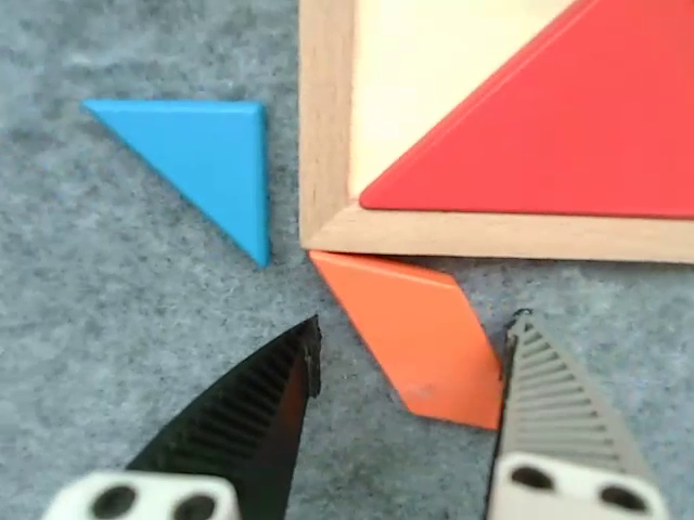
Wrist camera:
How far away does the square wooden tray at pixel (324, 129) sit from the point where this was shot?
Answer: The picture puts the square wooden tray at pixel (324, 129) at a depth of 9.6 centimeters.
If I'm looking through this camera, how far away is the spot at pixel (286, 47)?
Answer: The range from the camera to the spot at pixel (286, 47) is 9.8 centimeters.
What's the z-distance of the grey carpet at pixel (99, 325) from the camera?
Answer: From where the picture was taken, the grey carpet at pixel (99, 325) is about 12.3 centimeters away.
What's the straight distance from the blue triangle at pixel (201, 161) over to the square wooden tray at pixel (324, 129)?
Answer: The real-world distance between the blue triangle at pixel (201, 161) and the square wooden tray at pixel (324, 129) is approximately 2.6 centimeters.
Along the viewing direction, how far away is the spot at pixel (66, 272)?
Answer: The distance from the camera to the spot at pixel (66, 272) is 11.7 centimeters.
